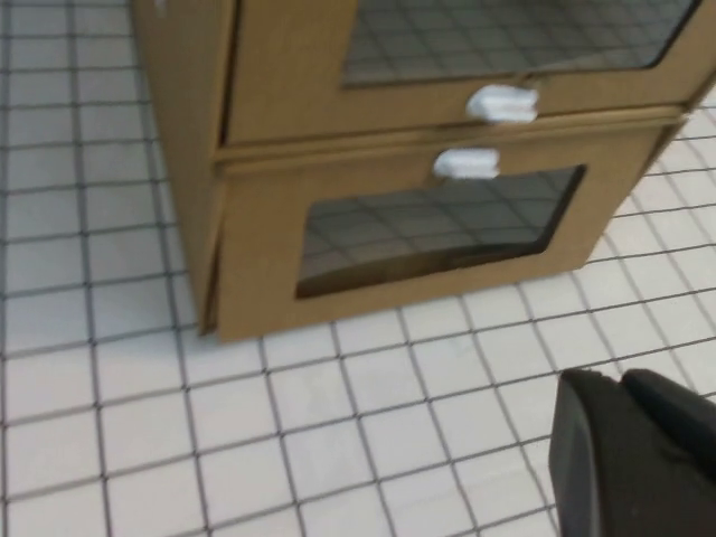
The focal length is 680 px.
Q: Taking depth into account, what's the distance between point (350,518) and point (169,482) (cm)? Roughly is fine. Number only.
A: 10
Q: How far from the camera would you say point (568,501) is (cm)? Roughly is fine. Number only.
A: 11
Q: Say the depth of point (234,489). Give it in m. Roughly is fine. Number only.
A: 0.37
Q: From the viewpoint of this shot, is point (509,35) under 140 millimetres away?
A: no
